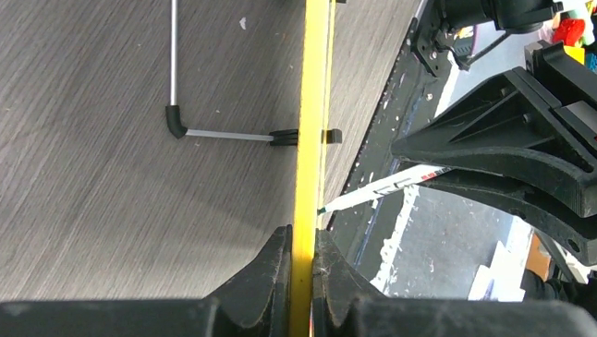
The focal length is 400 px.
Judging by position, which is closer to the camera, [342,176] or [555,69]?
[555,69]

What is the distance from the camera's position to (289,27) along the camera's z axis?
39.2 centimetres

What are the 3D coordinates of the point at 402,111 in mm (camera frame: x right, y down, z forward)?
(134, -74, 518)

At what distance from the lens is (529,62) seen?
0.714 feet

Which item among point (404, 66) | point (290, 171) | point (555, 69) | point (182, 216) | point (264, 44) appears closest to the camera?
point (555, 69)

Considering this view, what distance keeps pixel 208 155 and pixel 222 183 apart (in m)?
0.027

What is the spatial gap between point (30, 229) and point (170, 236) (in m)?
0.095

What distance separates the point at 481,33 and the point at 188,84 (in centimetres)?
50.4

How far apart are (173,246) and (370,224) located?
0.813 ft

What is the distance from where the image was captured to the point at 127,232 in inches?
11.63

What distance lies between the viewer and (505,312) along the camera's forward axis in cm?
3.3

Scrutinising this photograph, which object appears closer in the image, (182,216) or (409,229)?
(182,216)

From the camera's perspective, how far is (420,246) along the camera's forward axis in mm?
552

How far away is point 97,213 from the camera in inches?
11.08

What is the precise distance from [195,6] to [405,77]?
0.293 meters

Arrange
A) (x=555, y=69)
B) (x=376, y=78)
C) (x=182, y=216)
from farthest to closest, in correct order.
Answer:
1. (x=376, y=78)
2. (x=182, y=216)
3. (x=555, y=69)

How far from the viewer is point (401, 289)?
52.6 centimetres

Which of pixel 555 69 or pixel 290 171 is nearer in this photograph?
pixel 555 69

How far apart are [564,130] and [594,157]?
1.9cm

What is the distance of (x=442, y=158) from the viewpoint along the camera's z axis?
223 millimetres

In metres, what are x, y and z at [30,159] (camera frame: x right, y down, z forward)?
(-0.171, -0.006, 0.255)

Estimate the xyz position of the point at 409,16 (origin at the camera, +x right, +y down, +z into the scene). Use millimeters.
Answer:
(145, -198, 525)

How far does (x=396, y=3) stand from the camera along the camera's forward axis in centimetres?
50.4
